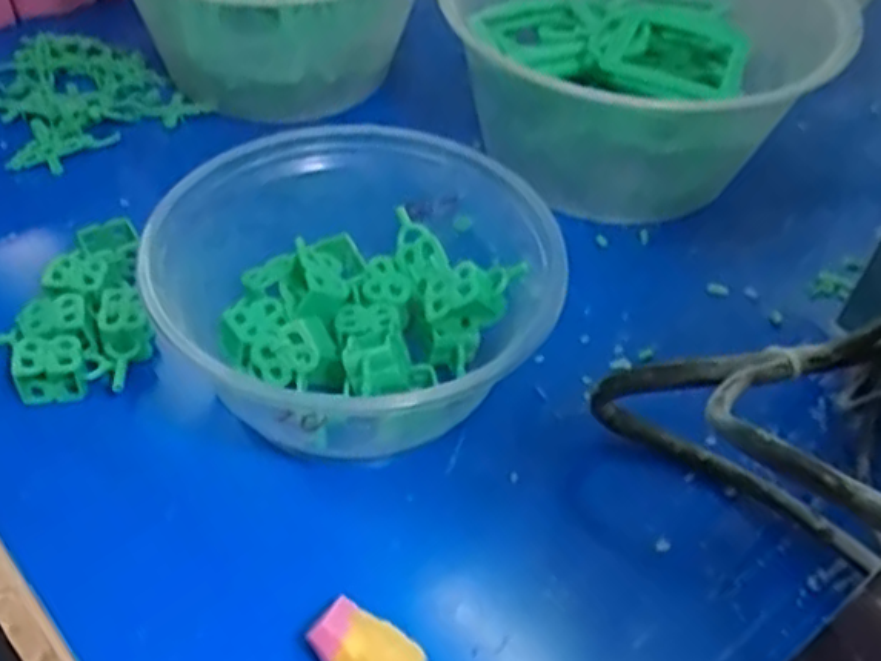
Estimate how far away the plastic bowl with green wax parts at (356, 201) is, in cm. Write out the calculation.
Edge pixels: (137, 284), (567, 284)
Real size ~ 15.3 cm
Size in pixels = 567 - 137 = 430 px
Focal length ~ 900 px
Depth = focal length * real size / size in pixels = 900 * 15.3 / 430 = 32.0 cm
